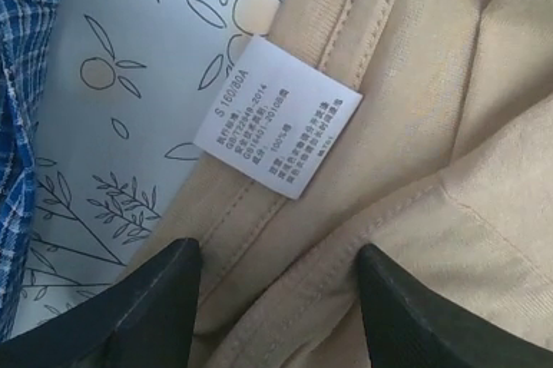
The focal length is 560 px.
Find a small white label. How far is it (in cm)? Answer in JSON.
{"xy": [277, 118], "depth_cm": 13.7}
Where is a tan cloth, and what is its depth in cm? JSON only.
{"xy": [530, 2], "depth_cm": 12.3}
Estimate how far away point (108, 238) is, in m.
0.152
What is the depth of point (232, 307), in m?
0.155
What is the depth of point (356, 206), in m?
0.146
